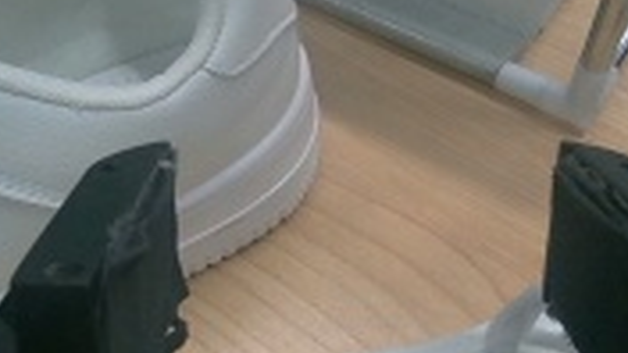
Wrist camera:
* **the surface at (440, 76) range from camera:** 28.5 cm
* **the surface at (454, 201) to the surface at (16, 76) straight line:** 14.3 cm
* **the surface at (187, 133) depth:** 19.3 cm
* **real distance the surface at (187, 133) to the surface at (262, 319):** 6.5 cm
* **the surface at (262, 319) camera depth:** 22.8 cm
